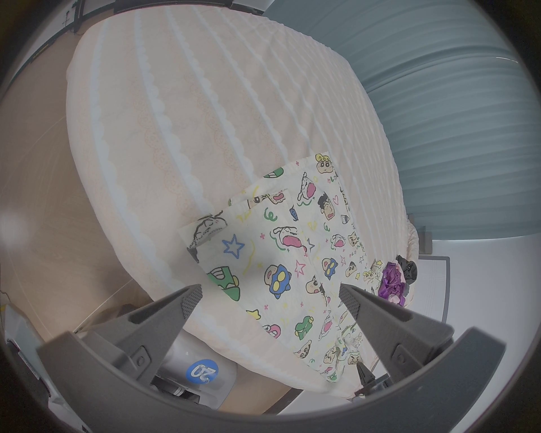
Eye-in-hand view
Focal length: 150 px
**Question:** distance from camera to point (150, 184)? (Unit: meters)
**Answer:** 0.124 m

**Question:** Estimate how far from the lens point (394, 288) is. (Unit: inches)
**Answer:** 20.3 in

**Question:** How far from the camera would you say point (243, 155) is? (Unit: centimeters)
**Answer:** 19.0 cm

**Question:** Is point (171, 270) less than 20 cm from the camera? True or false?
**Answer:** True

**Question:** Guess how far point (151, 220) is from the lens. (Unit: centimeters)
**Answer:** 12.5 cm

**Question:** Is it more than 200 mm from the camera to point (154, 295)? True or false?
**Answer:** False

